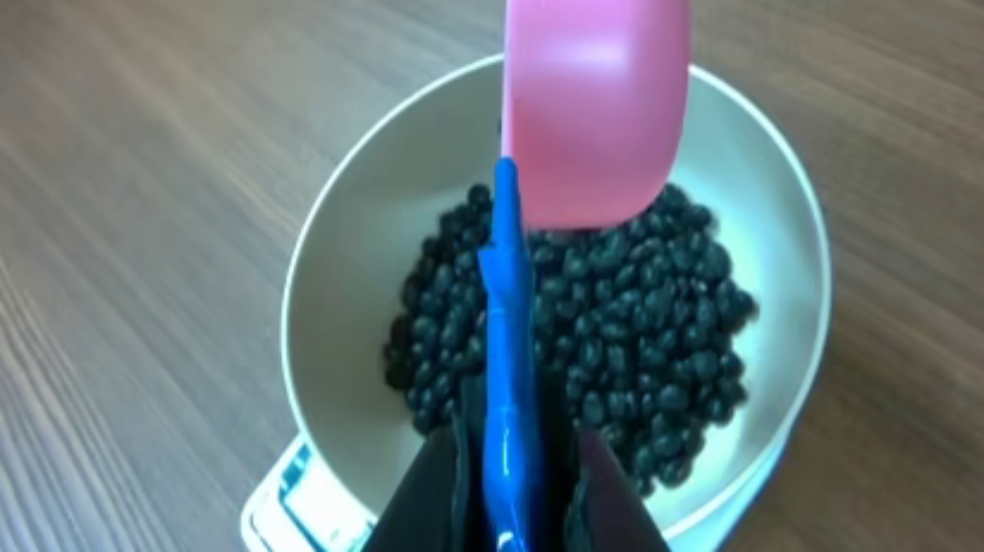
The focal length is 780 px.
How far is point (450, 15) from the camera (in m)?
0.441
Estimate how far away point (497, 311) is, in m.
0.096
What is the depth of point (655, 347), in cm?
26.0
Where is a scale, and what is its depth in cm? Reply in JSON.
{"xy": [304, 526], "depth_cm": 30.3}
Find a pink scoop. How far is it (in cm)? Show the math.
Location: (595, 25)
Edge pixels: (507, 50), (689, 57)
Span in the image = sqrt((689 - 507)**2 + (57 - 50)**2) = 182 px
Actual span ~ 3.4 cm
Distance from the camera = focal length * actual span / span in the image = 780 * 3.4 / 182 = 14.6 cm
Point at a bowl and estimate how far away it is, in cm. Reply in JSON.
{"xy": [426, 151], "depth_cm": 29.0}
